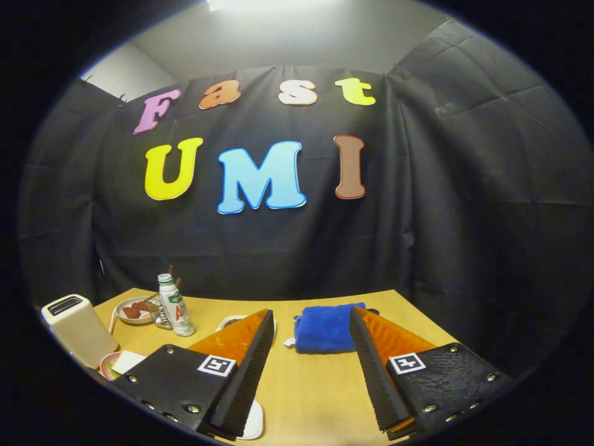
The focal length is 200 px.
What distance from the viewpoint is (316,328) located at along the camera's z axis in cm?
38.7

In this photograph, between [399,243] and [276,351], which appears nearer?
[276,351]

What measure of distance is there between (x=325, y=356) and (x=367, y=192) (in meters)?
0.707

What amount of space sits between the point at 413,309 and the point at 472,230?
0.366 metres

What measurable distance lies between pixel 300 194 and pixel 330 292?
0.470m

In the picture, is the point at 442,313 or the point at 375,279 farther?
the point at 375,279

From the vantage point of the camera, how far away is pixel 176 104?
79.2 centimetres

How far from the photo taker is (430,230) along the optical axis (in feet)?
2.277

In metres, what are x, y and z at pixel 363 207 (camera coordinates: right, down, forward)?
(0.273, -0.074, 0.804)

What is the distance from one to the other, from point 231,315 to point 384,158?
93.3 cm

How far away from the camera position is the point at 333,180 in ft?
2.617

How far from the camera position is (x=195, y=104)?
796 mm

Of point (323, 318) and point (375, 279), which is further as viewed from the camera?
point (375, 279)

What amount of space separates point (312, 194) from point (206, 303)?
0.621 meters

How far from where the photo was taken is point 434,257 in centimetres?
66.5

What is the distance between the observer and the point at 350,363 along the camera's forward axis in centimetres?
31.5

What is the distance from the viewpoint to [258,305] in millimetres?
623

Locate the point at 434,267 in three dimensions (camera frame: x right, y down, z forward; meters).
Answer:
(0.543, 0.202, 0.656)

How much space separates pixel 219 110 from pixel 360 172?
29.97 inches

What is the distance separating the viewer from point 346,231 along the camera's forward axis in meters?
0.797

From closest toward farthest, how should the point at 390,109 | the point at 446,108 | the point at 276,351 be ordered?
the point at 276,351
the point at 446,108
the point at 390,109

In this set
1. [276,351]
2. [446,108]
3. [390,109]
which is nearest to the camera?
[276,351]

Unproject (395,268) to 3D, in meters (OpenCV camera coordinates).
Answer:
(0.434, 0.229, 0.800)
